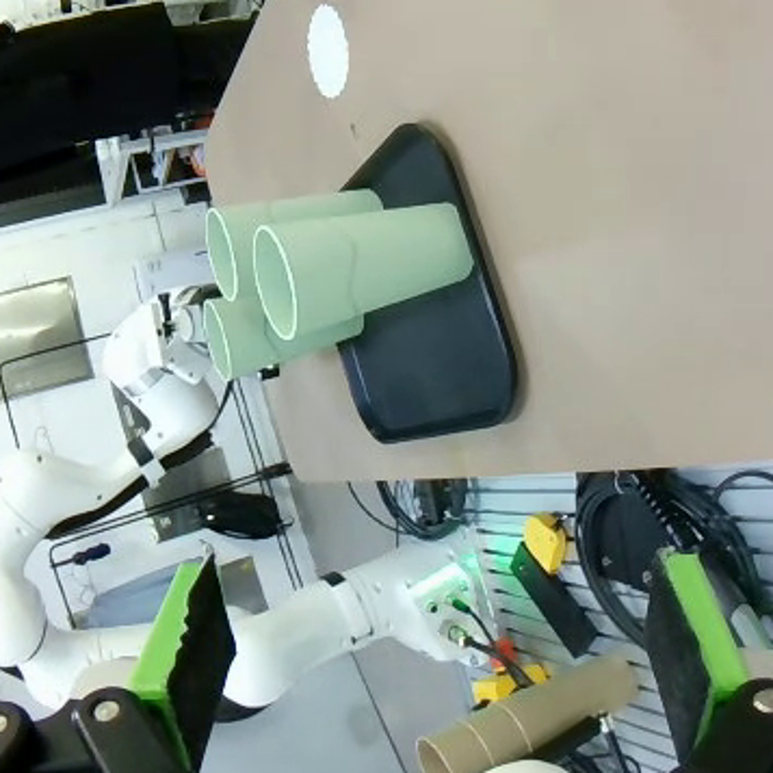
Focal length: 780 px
Quick question, how long is the cup at column 323, row 271? About 16.7 cm
Which one's nearer, the black tray or the cup at column 323, row 271? The cup
will need to grip the cup at column 323, row 271, how wide is it About 7.1 cm
